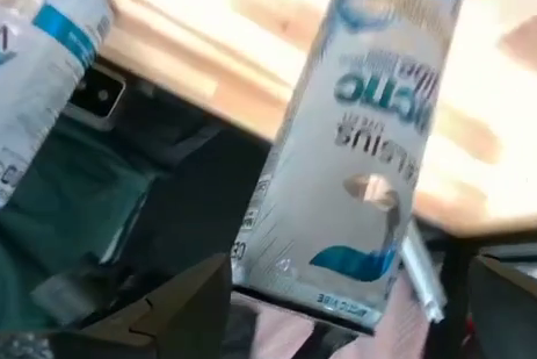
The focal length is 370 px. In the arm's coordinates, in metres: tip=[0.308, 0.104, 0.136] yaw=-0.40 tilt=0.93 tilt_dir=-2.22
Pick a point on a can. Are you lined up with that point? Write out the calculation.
Can: at (328, 213)
Going straight down, the gripper lands at: (396, 141)
Error right in the picture ≈ -0.014 m
Error up in the picture ≈ -0.001 m
Picture right, in the arm's axes = (cos(yaw), sin(yaw)) = (cos(-0.40), sin(-0.40)) = (0.921, -0.389)
Picture up, in the arm's axes = (-sin(yaw), cos(yaw)) = (0.389, 0.921)
Move = error right * picture right + error up * picture up = -0.014 * (0.921, -0.389) + (-0.001) * (0.389, 0.921) = (-0.013, 0.005) m
Target = tip + move = (0.308, 0.104) + (-0.013, 0.005) = (0.295, 0.109) m
Length of the move = sqrt((-0.013)^2 + 0.005^2) = 0.014 m
Lined up (within 0.02 m)? 0.014 < 0.02, so yes
